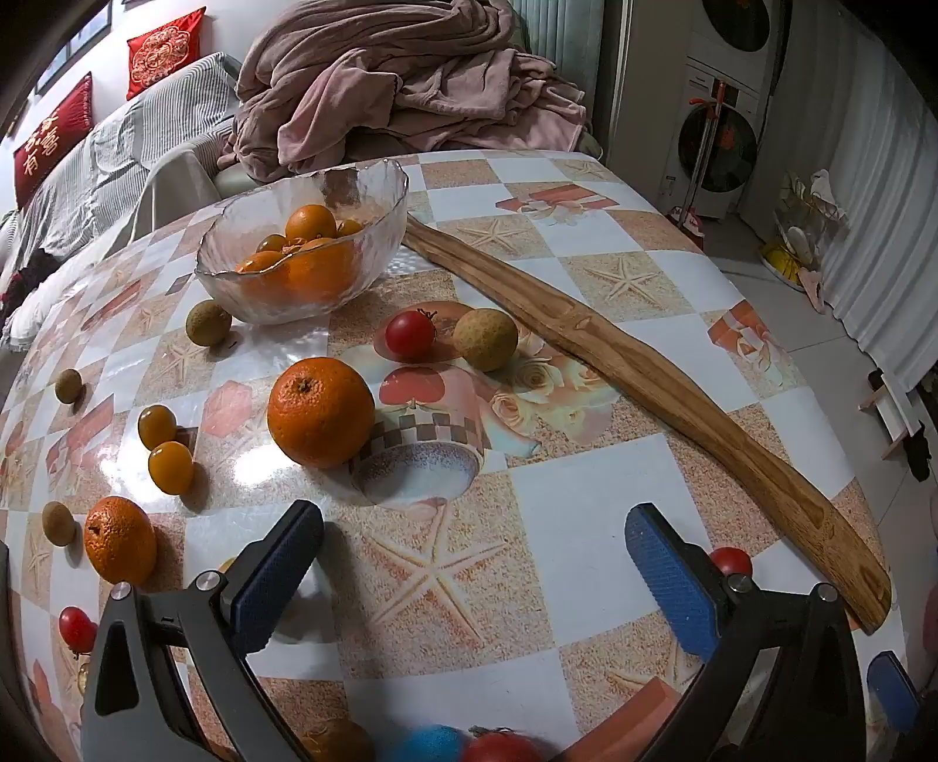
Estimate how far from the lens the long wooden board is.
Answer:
approximately 154 mm
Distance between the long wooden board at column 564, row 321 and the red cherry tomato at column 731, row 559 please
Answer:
approximately 117 mm
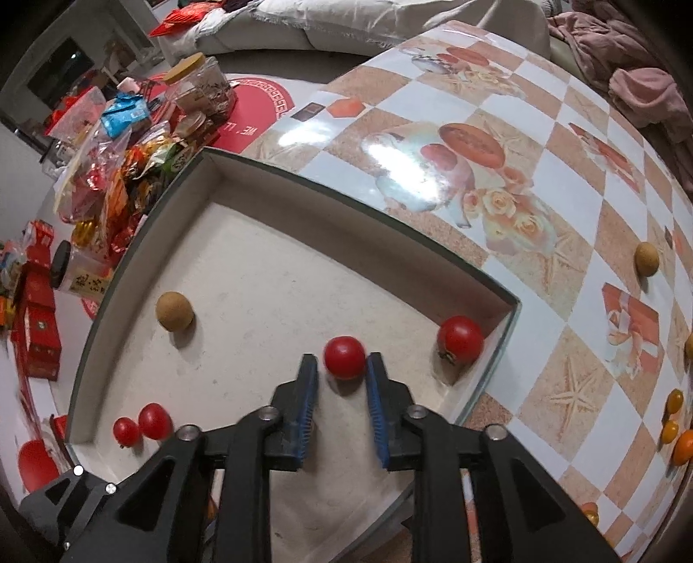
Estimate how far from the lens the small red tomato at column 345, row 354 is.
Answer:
approximately 109 mm
